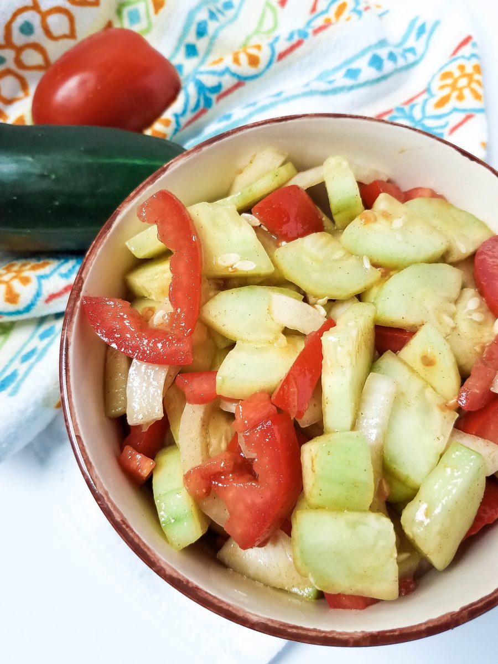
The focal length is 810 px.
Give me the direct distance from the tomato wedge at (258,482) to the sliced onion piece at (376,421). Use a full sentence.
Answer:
The direct distance between the tomato wedge at (258,482) and the sliced onion piece at (376,421) works out to 3.9 centimeters.
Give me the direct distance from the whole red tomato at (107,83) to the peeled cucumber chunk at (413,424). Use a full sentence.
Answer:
The direct distance between the whole red tomato at (107,83) and the peeled cucumber chunk at (413,424) works out to 22.2 centimeters.
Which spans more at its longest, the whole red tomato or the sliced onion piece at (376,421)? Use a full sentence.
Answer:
Physically, out of the sliced onion piece at (376,421) and the whole red tomato, the larger is the whole red tomato.
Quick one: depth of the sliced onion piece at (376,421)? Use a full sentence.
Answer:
Seen from the camera, the sliced onion piece at (376,421) lies at a depth of 24.0 centimeters.
